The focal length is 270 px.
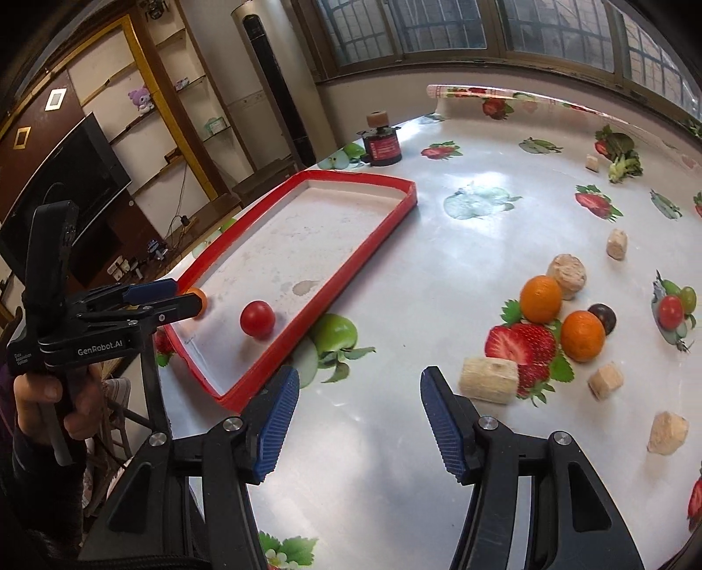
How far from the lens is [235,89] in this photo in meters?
1.44

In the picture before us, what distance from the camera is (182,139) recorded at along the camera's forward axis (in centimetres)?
134.2

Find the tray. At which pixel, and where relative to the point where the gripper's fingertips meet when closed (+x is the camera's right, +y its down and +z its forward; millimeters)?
(322,248), offset (-40, -95, 163)

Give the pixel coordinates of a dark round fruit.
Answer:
[602,316]

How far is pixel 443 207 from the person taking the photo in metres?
0.29

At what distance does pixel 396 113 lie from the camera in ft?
4.67

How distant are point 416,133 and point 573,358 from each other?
50.7 cm

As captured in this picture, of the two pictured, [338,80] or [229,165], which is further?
[229,165]

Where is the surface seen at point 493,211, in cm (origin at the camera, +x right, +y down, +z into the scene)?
(15.2, -10.2, 26.5)

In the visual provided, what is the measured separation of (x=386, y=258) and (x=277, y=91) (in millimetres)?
1872

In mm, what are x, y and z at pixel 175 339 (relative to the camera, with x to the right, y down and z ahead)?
(-196, 40, 240)

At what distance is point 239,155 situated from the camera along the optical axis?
1728 millimetres

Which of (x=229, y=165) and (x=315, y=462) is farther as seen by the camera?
(x=229, y=165)

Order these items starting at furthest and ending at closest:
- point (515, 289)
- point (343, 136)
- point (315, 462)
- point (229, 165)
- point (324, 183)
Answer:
point (343, 136) → point (229, 165) → point (324, 183) → point (515, 289) → point (315, 462)

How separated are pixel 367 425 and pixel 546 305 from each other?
15.0 centimetres

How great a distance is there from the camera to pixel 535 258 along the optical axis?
8.29 inches

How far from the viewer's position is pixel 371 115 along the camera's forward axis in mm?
341

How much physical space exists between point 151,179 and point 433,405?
7.225 feet

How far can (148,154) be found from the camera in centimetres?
126.4
